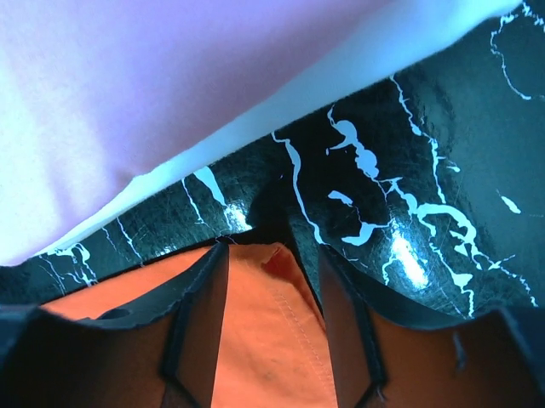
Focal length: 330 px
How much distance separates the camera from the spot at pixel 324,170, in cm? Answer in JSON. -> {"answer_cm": 14.8}
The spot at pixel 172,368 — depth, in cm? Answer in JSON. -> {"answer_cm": 7.0}
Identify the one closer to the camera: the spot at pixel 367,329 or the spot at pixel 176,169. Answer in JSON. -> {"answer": "spot at pixel 367,329"}
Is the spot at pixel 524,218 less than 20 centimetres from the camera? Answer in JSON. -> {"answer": true}
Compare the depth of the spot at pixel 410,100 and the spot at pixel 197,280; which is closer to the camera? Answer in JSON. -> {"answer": "spot at pixel 197,280"}
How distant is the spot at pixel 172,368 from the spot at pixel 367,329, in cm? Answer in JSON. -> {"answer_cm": 4.2}
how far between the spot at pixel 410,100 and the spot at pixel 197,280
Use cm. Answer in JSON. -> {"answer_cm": 10.5}
